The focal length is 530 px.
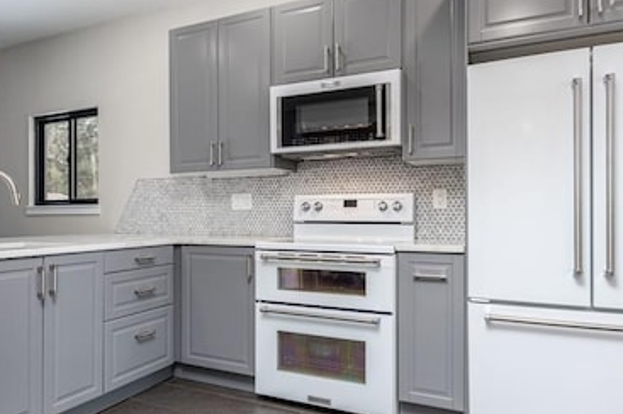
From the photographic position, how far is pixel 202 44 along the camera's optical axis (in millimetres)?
3385

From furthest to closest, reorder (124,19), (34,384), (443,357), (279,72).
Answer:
(124,19) → (279,72) → (443,357) → (34,384)

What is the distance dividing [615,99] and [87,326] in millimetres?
2552

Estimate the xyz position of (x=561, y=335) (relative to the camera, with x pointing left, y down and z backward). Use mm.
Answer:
(-1021, 539, -2424)

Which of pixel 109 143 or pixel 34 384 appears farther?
pixel 109 143

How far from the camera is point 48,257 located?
7.52 ft

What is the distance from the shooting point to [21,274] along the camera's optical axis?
214cm

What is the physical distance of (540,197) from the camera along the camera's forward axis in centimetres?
246

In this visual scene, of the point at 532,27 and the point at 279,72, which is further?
the point at 279,72

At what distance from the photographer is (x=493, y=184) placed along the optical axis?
2535 millimetres

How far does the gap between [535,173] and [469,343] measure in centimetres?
81

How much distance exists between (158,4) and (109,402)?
2800 mm

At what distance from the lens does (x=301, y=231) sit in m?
3.41

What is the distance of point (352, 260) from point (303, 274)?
31cm

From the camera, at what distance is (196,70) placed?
3.40m

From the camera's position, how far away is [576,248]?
2.39 meters

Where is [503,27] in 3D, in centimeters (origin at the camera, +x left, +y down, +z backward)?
(-82, -79, -252)

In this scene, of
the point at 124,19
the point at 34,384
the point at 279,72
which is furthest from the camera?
the point at 124,19

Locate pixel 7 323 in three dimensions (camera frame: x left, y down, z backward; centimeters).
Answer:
(130, 50, -207)

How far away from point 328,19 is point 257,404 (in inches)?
87.2

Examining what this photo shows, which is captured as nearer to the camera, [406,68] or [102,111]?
[406,68]

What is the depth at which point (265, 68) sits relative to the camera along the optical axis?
10.6 ft

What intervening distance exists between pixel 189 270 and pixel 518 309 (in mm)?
1835
